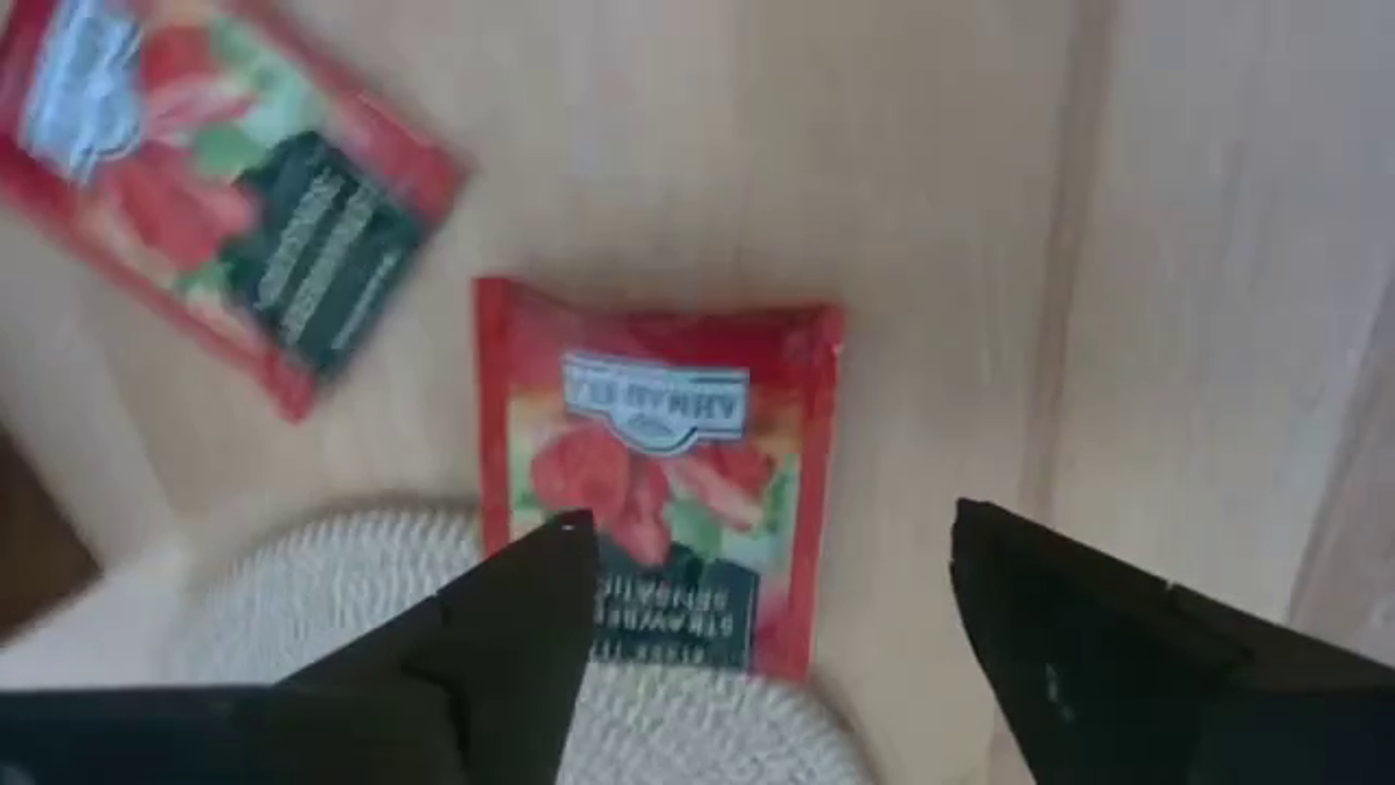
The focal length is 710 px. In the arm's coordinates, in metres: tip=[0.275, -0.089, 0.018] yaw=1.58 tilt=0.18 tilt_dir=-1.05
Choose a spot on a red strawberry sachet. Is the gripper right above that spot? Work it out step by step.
Red strawberry sachet: pixel (657, 413)
Where the gripper would land: (779, 442)
Error right in the picture ≈ -0.023 m
Error up in the picture ≈ 0.006 m
Picture right, in the arm's axes = (cos(yaw), sin(yaw)) = (cos(1.58), sin(1.58)) = (-0.009, 1.000)
Picture up, in the arm's axes = (-sin(yaw), cos(yaw)) = (-1.000, -0.009)
Move = error right × picture right + error up × picture up = -0.023 × (-0.009, 1.000) + 0.006 × (-1.000, -0.009) = (-0.006, -0.023) m
Goal = tip + move = (0.275, -0.089) + (-0.006, -0.023) = (0.269, -0.112) m
Length of the move = √((-0.006)² + (-0.023)²) = 0.024 m
Lined up (within 0.02 m)? 0.024 ≥ 0.02, so no
